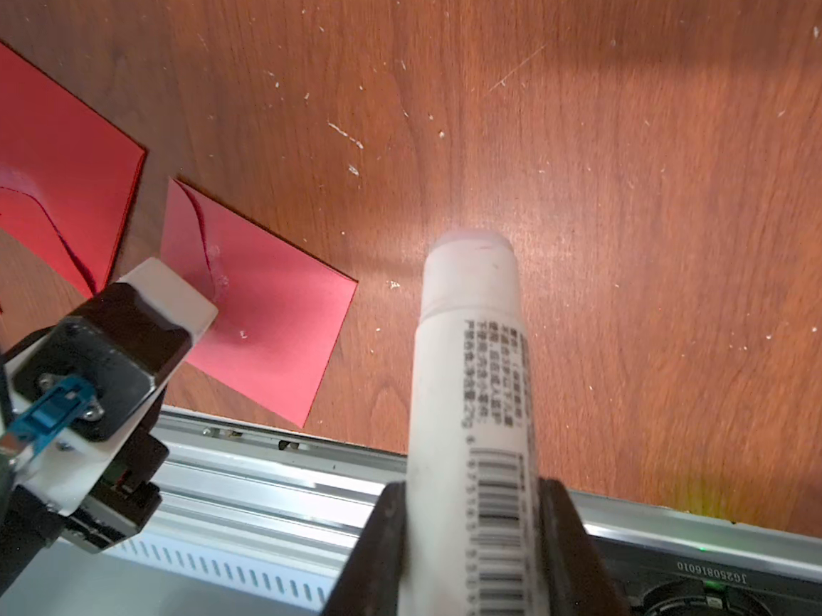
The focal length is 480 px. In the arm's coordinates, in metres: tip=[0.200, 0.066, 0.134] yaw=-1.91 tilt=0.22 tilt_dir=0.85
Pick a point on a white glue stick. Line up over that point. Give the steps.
White glue stick: pixel (471, 589)
Where the gripper would land: (540, 252)
Offset right in the image ≈ 0.003 m
Offset up in the image ≈ 0.015 m, after correcting for the viewing angle (in raw pixels, the point is below the landing spot)
Image right, in the arm's axes = (cos(yaw), sin(yaw)) = (cos(-1.91), sin(-1.91)) = (-0.333, -0.943)
Image up, in the arm's axes = (-sin(yaw), cos(yaw)) = (0.943, -0.333)
Move = offset right · image right + offset up · image up = 0.003 · (-0.333, -0.943) + 0.015 · (0.943, -0.333) = (0.013, -0.008) m
Target = tip + move = (0.200, 0.066) + (0.013, -0.008) = (0.213, 0.058) m
Length of the move = √(0.013² + (-0.008)²) = 0.015 m
Lined up already (within 0.02 m)? 0.015 < 0.02, so yes
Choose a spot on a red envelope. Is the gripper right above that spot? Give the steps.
Red envelope: pixel (282, 298)
Where the gripper would land: (540, 252)
Offset right in the image ≈ -0.134 m
Offset up in the image ≈ -0.039 m
Image right, in the arm's axes = (cos(yaw), sin(yaw)) = (cos(-1.91), sin(-1.91)) = (-0.333, -0.943)
Image up, in the arm's axes = (-sin(yaw), cos(yaw)) = (0.943, -0.333)
Move = offset right · image right + offset up · image up = -0.134 · (-0.333, -0.943) + (-0.039) · (0.943, -0.333) = (0.008, 0.139) m
Target = tip + move = (0.200, 0.066) + (0.008, 0.139) = (0.208, 0.205) m
Length of the move = √(0.008² + 0.139²) = 0.139 m
Lined up (within 0.02 m)? 0.139 ≥ 0.02, so no
